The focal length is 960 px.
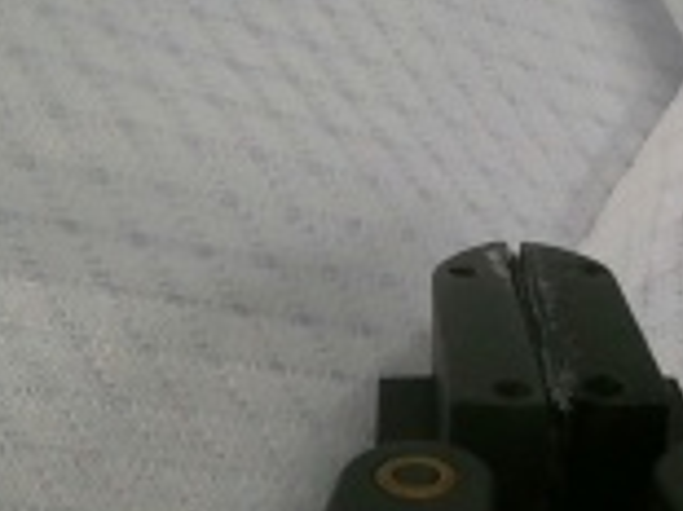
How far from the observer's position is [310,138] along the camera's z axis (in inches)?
5.99

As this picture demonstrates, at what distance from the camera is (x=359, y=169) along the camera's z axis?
153 mm

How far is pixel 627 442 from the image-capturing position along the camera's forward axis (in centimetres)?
8.3

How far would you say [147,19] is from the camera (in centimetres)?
14.9

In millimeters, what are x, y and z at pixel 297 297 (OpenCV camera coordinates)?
(-6, 7, 147)

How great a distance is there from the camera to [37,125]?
0.467ft

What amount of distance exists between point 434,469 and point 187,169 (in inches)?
3.16

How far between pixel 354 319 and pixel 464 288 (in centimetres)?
3.9

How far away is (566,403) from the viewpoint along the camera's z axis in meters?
0.08

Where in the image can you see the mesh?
[147,182]

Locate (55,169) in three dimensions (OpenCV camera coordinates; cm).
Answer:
(-4.1, -1.2, 14.2)

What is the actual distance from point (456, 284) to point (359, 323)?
1.49 inches

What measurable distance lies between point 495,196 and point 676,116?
4.0cm

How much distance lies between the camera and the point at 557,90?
167mm

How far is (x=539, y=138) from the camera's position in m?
0.16

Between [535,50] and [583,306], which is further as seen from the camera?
[535,50]

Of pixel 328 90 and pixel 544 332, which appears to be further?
pixel 328 90

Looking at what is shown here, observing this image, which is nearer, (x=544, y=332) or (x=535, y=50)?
(x=544, y=332)
